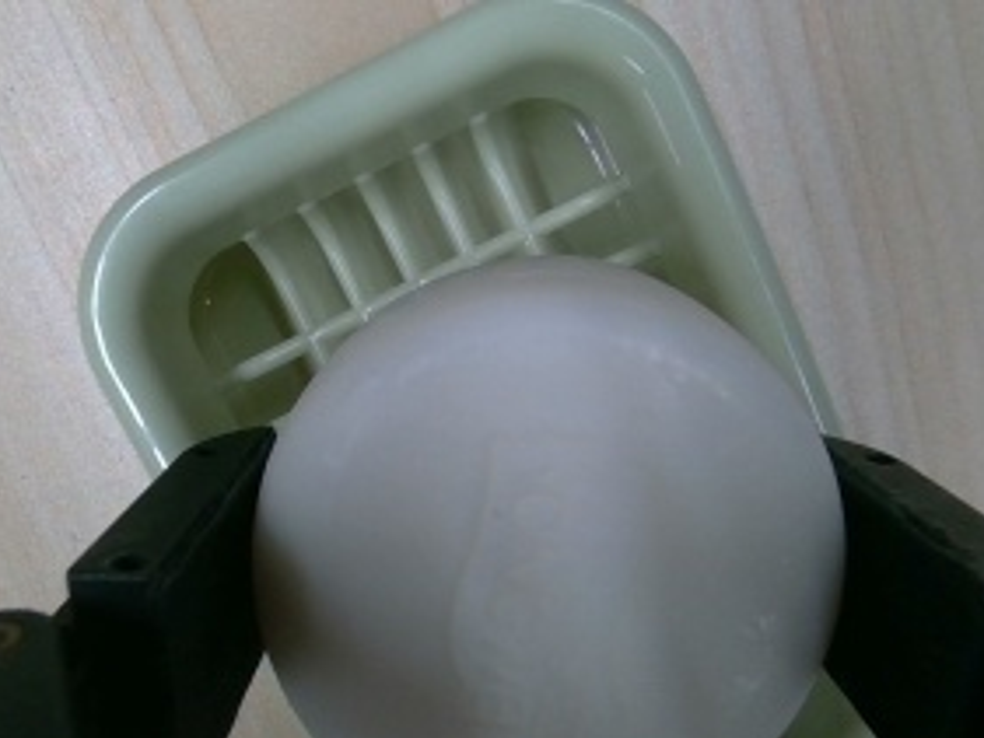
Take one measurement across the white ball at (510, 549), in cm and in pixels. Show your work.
Real size: about 6.0 cm
Opposite edges: (257, 549), (842, 549)
Size in the image = 842 - 257 = 585 px
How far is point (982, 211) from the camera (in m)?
0.12
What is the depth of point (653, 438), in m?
0.07
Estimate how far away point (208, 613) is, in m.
0.07
